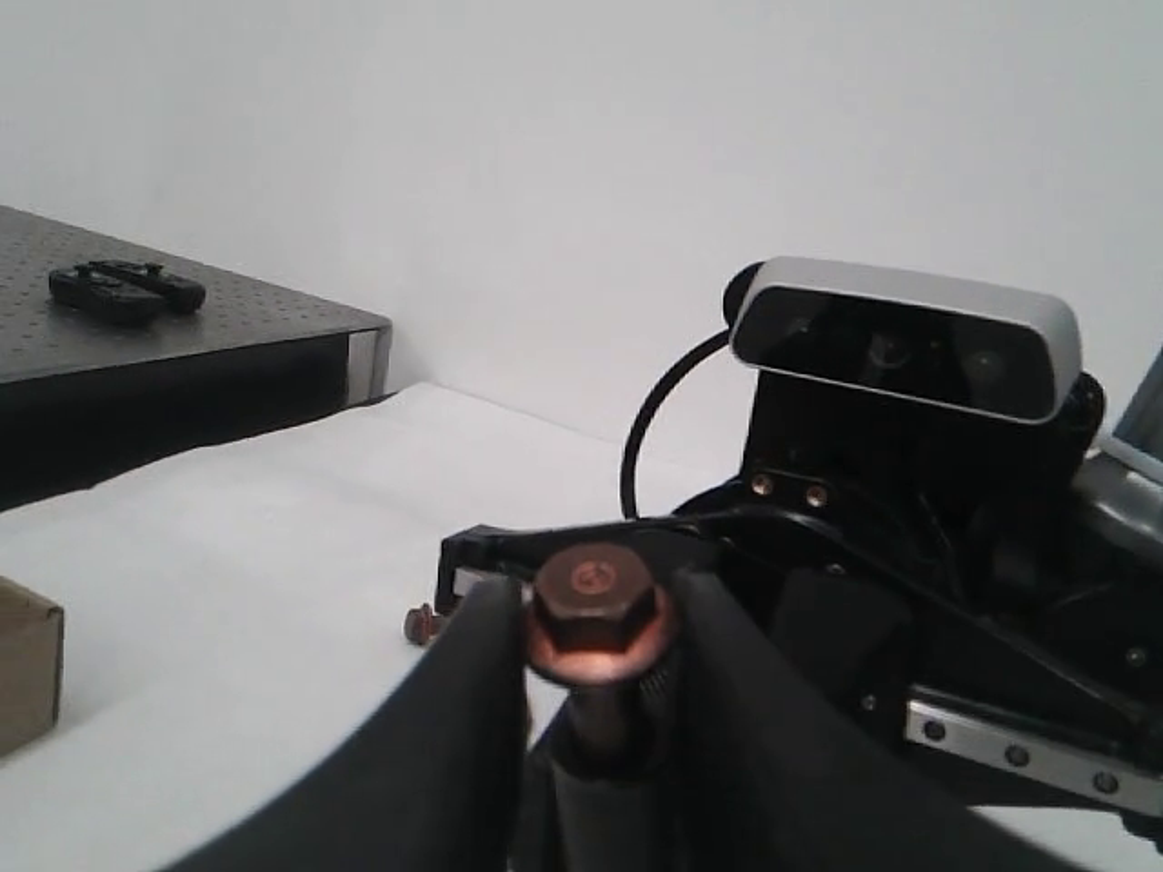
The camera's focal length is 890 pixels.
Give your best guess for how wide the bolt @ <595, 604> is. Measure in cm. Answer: 1.5 cm
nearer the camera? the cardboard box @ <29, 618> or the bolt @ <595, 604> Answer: the bolt
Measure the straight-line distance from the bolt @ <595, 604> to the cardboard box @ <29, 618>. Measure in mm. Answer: 304 mm
